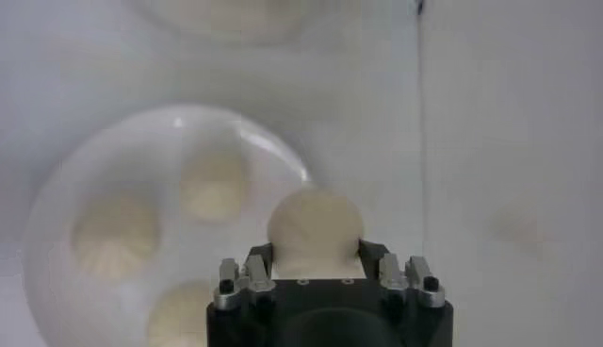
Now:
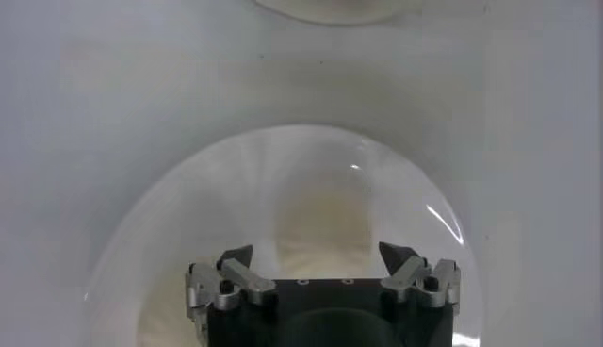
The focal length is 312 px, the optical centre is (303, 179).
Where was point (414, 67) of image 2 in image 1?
[285, 75]
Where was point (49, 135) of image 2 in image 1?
[4, 103]
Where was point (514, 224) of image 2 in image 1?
[359, 187]
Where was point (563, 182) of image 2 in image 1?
[395, 160]
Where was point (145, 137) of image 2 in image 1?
[82, 109]
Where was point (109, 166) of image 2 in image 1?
[52, 128]
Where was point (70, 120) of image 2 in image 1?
[22, 93]
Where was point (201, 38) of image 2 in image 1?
[128, 44]
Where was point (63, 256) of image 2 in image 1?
[10, 191]
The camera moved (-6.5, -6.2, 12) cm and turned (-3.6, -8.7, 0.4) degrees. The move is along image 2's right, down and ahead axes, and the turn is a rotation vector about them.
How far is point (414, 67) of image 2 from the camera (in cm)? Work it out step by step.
In image 1: (285, 75)
Lens distortion: small
Without the rotation = (285, 75) rotated by (3.6, 8.7, -0.4) degrees = (332, 52)
Disparity in x = 332 − 414 = -82 px
Pixels from centre = 332 − 303 = 29 px
Depth = (focal length × move right − pixels from centre × move ahead) / disparity = (312 × (-6.5) − 29 × 12) / (-82) = (-2028 − 348) / (-82) = -2376 / (-82) = 29.0 cm
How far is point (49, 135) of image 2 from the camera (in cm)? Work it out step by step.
In image 1: (4, 103)
Lens distortion: small
Without the rotation = (4, 103) rotated by (3.6, 8.7, -0.4) degrees = (80, 94)
Disparity in y = 94 − 135 = -41 px
Pixels from centre = 94 − 179 = -85 px
Depth = (focal length × move down − pixels from centre × move ahead) / disparity = (312 × (-6.2) − (-85) × 12) / (-41) = (-1934.4 − (-1020)) / (-41) = -914.4 / (-41) = 22.3 cm
